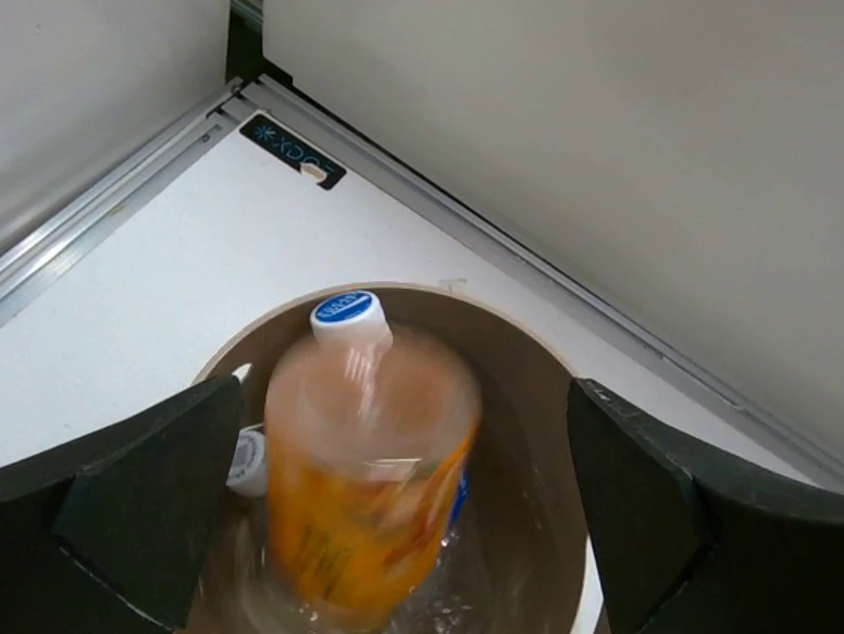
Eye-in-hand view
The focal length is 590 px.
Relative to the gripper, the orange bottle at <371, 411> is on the left.
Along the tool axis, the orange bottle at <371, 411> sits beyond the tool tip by 45 mm.
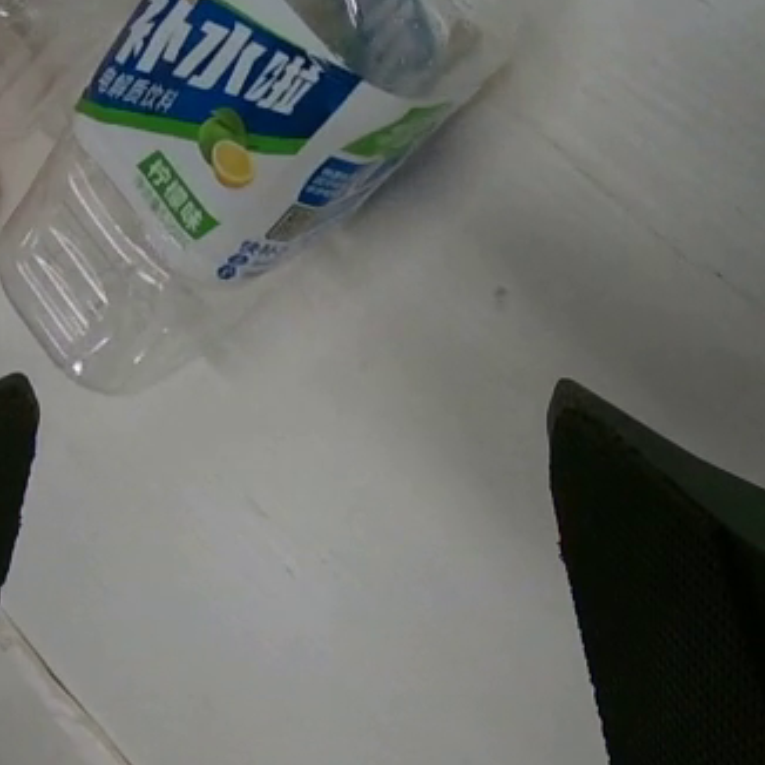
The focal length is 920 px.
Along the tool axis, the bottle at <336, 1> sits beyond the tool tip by 77 mm.
